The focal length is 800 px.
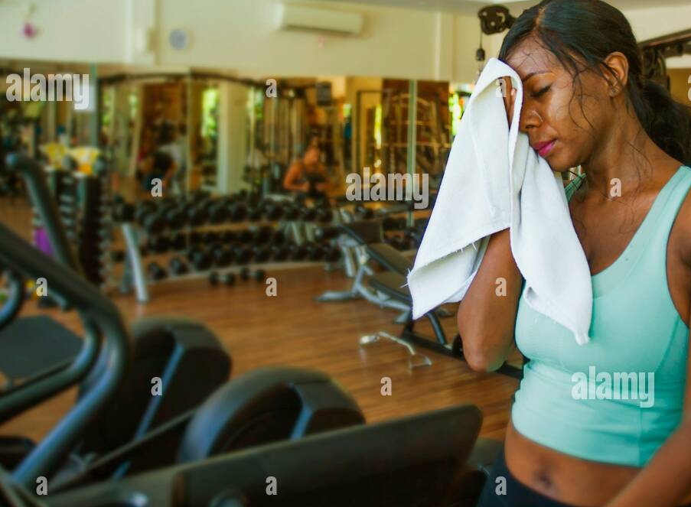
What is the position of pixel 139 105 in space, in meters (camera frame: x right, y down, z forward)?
(-1.37, -0.99, 5.35)

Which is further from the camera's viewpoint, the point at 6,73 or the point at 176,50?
the point at 176,50

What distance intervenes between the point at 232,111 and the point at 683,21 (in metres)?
4.55

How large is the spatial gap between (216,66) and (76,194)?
1792 mm

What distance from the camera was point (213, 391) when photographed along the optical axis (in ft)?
4.96

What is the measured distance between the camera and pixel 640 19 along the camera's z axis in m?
1.85

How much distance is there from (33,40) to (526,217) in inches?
187

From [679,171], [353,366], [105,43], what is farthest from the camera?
[105,43]

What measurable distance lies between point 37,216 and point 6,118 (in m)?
1.88

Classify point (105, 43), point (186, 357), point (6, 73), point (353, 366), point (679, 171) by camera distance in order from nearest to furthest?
point (679, 171) → point (186, 357) → point (353, 366) → point (6, 73) → point (105, 43)

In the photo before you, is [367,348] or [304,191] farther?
[304,191]

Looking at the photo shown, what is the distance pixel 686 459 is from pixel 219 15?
5.85 metres

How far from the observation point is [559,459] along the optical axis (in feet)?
2.62

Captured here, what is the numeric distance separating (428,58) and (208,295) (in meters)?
2.31

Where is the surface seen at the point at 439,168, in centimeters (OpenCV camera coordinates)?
(23, -20, 190)

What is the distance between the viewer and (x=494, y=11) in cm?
121

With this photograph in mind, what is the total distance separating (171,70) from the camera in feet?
17.9

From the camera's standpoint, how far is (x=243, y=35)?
5.85 metres

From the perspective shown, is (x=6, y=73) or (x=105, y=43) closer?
(x=6, y=73)

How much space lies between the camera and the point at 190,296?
475 cm

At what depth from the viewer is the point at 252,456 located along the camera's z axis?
2.22 ft

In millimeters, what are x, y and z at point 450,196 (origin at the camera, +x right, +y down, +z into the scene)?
(94, -51, 709)

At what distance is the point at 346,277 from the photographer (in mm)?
5658
